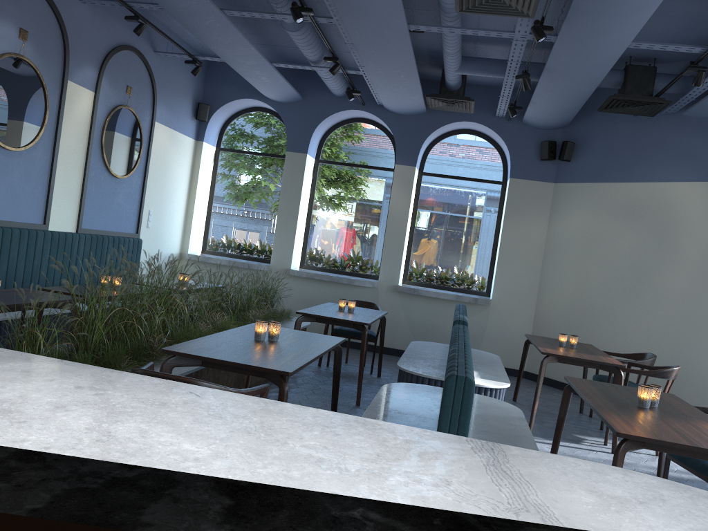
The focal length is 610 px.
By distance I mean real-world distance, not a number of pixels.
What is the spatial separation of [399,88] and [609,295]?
3.57 metres

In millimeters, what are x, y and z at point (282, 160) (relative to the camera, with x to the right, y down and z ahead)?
(-1105, -1628, 9470)

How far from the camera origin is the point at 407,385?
4.59 meters

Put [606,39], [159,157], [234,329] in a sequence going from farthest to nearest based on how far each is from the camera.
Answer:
[159,157]
[606,39]
[234,329]

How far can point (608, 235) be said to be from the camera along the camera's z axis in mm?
7560

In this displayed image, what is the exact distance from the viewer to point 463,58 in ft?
22.8

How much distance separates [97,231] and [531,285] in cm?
555

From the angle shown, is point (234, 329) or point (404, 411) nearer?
point (404, 411)

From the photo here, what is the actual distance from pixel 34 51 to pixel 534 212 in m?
6.16

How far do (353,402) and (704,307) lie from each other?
3.94m

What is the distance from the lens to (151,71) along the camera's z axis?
7638mm

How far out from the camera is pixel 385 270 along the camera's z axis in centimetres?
869

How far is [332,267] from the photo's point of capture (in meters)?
9.33

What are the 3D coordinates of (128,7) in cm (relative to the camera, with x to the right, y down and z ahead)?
(-224, -256, 608)

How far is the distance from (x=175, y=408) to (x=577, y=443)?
16.7ft

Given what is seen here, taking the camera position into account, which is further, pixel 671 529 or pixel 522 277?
pixel 522 277

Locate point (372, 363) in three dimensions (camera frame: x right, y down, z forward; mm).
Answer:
(212, 1133, 7102)

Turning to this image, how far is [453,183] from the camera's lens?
29.6ft

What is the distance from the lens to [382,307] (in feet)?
28.5

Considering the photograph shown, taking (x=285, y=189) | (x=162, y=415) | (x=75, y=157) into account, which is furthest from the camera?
(x=285, y=189)

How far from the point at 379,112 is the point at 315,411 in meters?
8.00

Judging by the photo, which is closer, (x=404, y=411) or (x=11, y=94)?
(x=404, y=411)

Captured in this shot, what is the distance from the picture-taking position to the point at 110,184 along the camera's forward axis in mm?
7176
